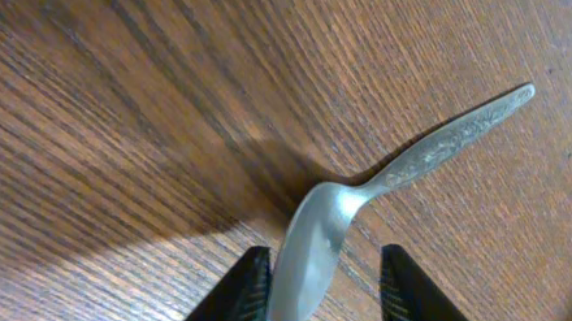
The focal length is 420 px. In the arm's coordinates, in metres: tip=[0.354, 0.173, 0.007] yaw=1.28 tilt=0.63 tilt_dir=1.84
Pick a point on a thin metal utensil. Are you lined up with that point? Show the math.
Thin metal utensil: pixel (334, 200)
Spot straight below the gripper: (287, 235)
Error right in the image ≈ 0.016 m
Error up in the image ≈ 0.007 m
Image right, in the arm's axes = (cos(yaw), sin(yaw)) = (cos(1.28), sin(1.28)) = (0.287, 0.958)
Image up, in the arm's axes = (-sin(yaw), cos(yaw)) = (-0.958, 0.287)
Move = error right · image right + error up · image up = 0.016 · (0.287, 0.958) + 0.007 · (-0.958, 0.287) = (-0.002, 0.017) m
New position = tip + move = (0.354, 0.173) + (-0.002, 0.017) = (0.352, 0.190) m
Length of the move = √((-0.002)² + 0.017²) = 0.017 m
Lined up (within 0.02 m)? 0.017 < 0.02, so yes
